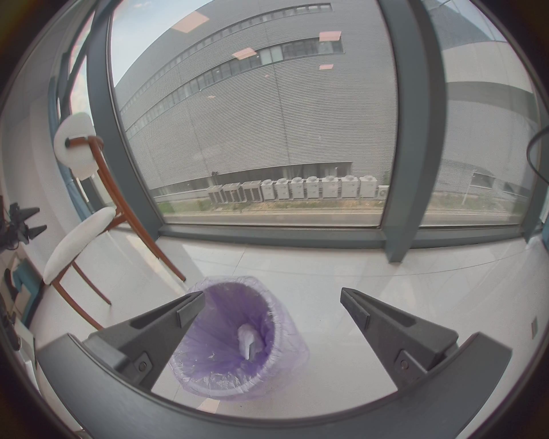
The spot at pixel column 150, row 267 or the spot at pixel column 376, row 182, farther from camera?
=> the spot at pixel column 150, row 267
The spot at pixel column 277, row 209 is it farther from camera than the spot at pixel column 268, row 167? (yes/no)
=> yes
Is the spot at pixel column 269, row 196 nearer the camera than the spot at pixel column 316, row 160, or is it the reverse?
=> the spot at pixel column 316, row 160
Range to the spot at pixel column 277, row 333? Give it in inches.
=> around 7.9 in
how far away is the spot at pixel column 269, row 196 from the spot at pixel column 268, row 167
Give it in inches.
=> around 5.1 in
